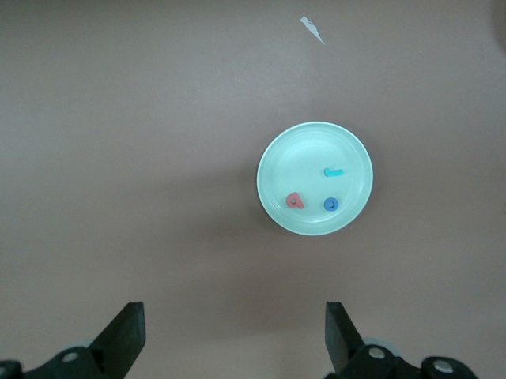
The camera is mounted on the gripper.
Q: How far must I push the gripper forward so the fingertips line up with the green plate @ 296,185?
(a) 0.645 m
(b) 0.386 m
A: (b)
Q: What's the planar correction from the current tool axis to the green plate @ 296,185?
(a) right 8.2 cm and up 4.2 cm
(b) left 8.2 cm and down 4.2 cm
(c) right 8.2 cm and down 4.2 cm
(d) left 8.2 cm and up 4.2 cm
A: (a)
